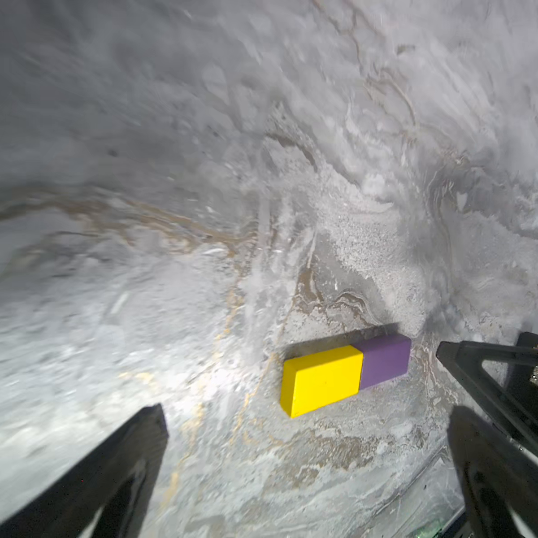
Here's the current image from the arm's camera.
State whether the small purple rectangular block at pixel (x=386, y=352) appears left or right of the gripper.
Looks like right.
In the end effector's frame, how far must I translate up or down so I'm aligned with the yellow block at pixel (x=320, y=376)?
Go 64 mm down.
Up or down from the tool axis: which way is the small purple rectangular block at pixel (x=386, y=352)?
The gripper should go down.
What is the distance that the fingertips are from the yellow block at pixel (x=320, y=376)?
It measures 101 mm.
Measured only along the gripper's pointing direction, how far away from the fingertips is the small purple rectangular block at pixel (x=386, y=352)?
Looks like 113 mm.
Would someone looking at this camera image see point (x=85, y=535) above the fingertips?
No.
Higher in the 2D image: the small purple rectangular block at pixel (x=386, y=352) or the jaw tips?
The small purple rectangular block at pixel (x=386, y=352) is higher in the 2D image.
